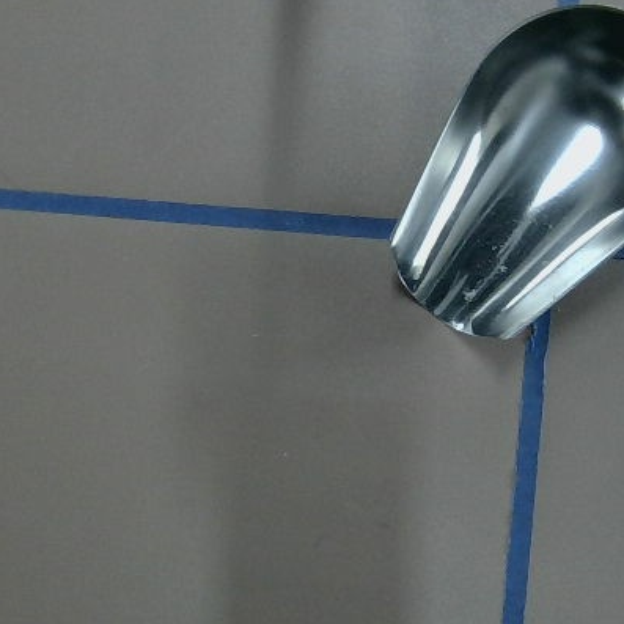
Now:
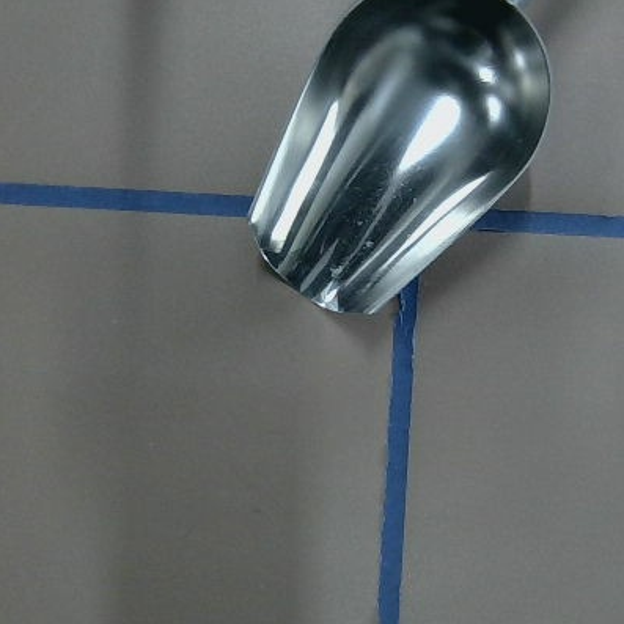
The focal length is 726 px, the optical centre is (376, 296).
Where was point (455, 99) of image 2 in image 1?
[597, 129]
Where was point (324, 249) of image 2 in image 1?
[460, 273]
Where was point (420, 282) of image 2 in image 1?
[555, 308]
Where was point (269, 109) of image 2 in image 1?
[408, 134]
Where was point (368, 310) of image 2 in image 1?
[504, 335]
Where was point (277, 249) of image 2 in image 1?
[417, 271]
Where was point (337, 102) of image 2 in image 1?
[480, 131]
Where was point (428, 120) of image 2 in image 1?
[570, 148]
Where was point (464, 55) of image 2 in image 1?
[609, 85]
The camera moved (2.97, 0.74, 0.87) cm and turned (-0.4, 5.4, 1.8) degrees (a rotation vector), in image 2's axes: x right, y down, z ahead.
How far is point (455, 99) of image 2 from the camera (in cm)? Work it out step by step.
Match in image 1: (597, 129)
Lens distortion: small
With the camera's turn undone = (597, 129) rotated by (0.4, -5.4, -1.8) degrees = (519, 122)
Parallax in x = 519 - 455 = 64 px
Pixels from centre = 519 - 376 = 143 px
Depth = (focal length * move right - pixels from centre * move ahead) / parallax = (726 * 2.97 - 143 * 0.87) / 64 = (2156.22 - 124.41) / 64 = 2031.81 / 64 = 31.7 cm
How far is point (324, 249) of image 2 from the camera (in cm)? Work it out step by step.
Match in image 1: (460, 273)
Lens distortion: small
With the camera's turn undone = (460, 273) rotated by (0.4, -5.4, -1.8) degrees = (390, 267)
Parallax in x = 390 - 324 = 66 px
Pixels from centre = 390 - 376 = 14 px
Depth = (focal length * move right - pixels from centre * move ahead) / parallax = (726 * 2.97 - 14 * 0.87) / 66 = (2156.22 - 12.18) / 66 = 2144.04 / 66 = 32.5 cm
